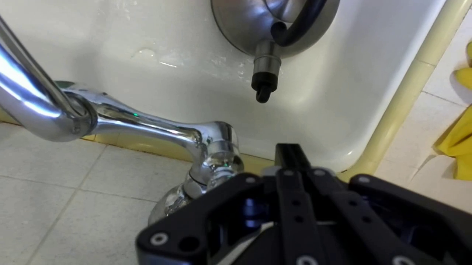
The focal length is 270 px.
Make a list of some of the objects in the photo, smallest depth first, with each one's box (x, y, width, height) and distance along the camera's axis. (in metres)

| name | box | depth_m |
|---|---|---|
| chrome faucet | [0, 17, 244, 206] | 0.145 |
| stainless steel kettle | [211, 0, 129, 103] | 0.370 |
| white sink | [0, 0, 445, 172] | 0.459 |

